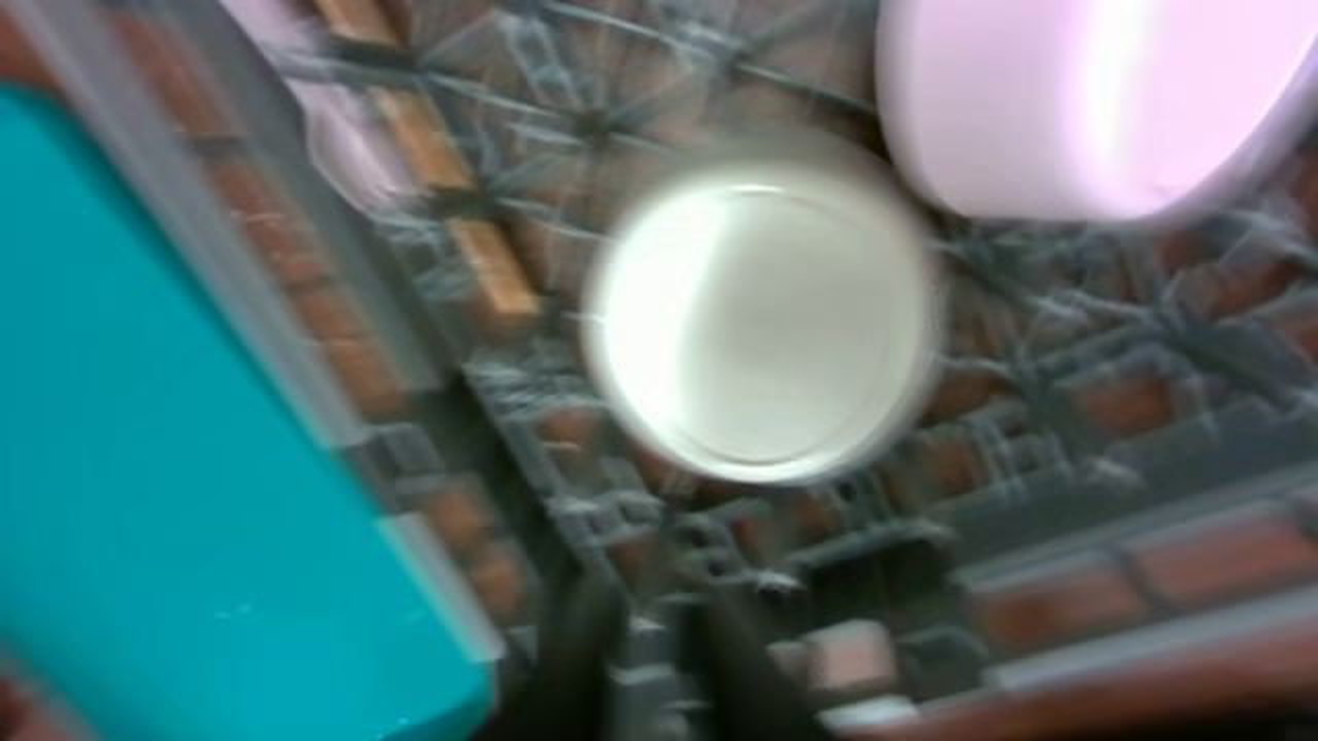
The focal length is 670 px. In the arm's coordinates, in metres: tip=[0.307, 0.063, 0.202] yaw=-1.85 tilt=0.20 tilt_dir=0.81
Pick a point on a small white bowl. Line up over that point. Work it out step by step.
Small white bowl: pixel (762, 291)
Spot straight below the gripper: (721, 367)
Gap right in the picture ≈ 0.011 m
Gap up in the picture ≈ 0.023 m
Picture right, in the arm's axes = (cos(yaw), sin(yaw)) = (cos(-1.85), sin(-1.85)) = (-0.276, -0.961)
Picture up, in the arm's axes = (-sin(yaw), cos(yaw)) = (0.961, -0.276)
Move = gap right × picture right + gap up × picture up = 0.011 × (-0.276, -0.961) + 0.023 × (0.961, -0.276) = (0.019, -0.017) m
Goal = tip + move = (0.307, 0.063) + (0.019, -0.017) = (0.326, 0.046) m
Distance to move = √(0.019² + (-0.017)²) = 0.025 m
Lined up already (within 0.02 m)? 0.025 ≥ 0.02, so no
